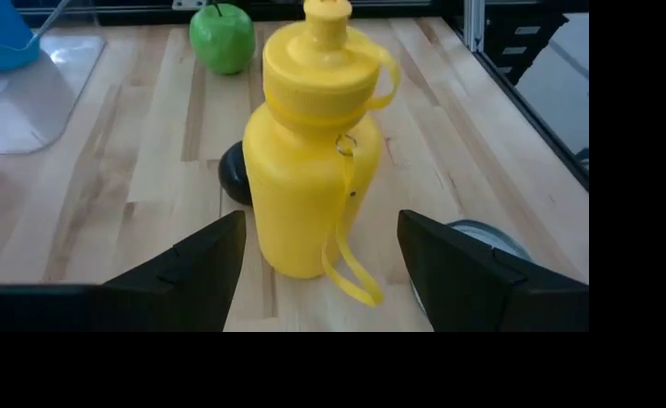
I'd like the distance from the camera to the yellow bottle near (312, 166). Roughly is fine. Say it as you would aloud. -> Fourteen centimetres.
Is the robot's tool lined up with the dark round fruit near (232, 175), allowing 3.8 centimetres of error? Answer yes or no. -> No.
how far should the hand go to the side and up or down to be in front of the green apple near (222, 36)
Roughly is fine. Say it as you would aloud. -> Left: ten centimetres, up: eight centimetres.
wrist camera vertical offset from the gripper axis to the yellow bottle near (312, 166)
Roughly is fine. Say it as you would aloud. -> Up: one centimetre.
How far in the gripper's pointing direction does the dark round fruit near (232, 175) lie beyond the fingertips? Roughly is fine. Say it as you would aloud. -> Thirteen centimetres.
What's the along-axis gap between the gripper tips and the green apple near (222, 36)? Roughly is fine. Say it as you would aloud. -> Twenty-eight centimetres.
